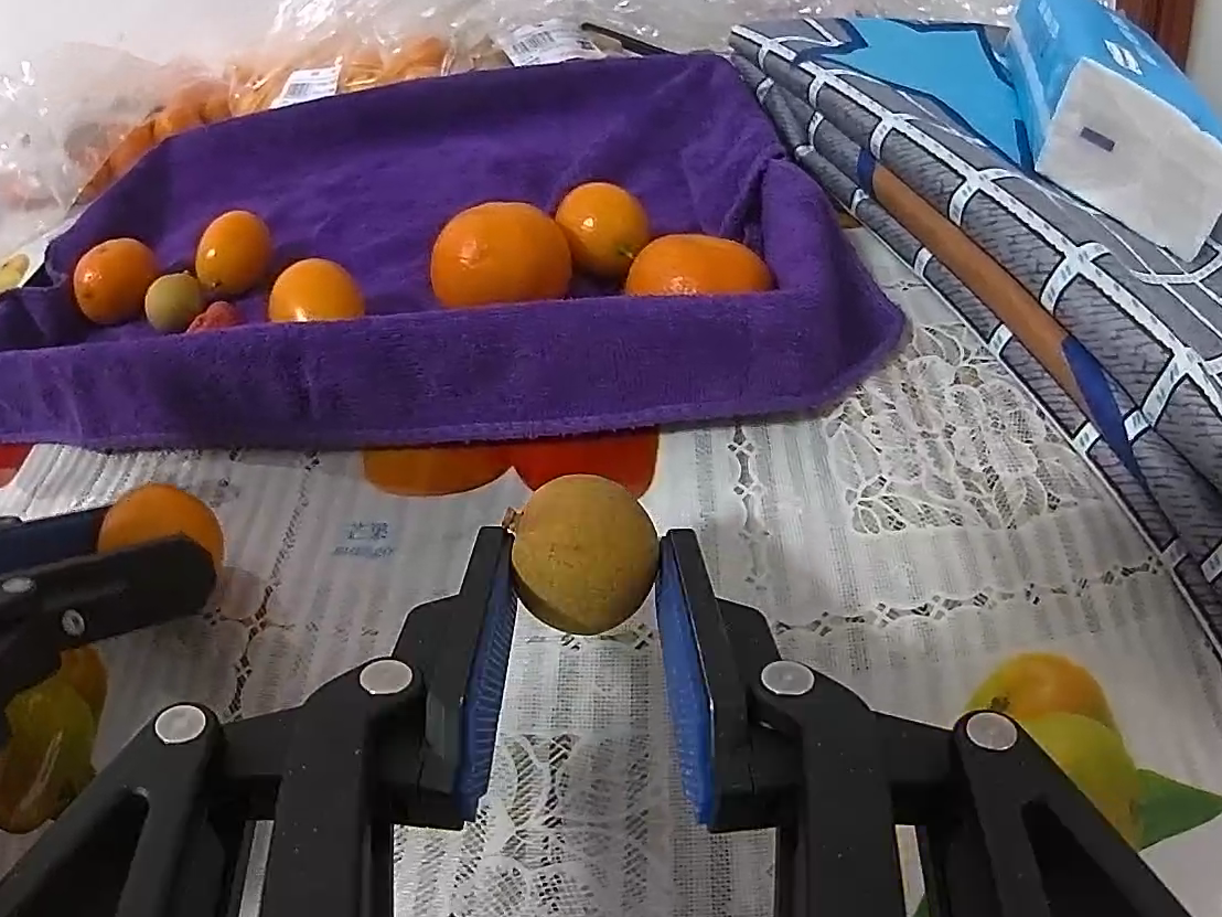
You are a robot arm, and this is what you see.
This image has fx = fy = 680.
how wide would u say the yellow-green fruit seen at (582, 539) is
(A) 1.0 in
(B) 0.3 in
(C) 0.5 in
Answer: A
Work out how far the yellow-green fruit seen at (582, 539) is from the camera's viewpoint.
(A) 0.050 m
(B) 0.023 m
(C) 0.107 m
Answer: C
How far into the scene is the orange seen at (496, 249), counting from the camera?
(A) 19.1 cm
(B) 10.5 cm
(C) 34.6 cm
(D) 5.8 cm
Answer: A
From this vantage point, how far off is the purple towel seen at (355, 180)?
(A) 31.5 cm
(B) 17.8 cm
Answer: A
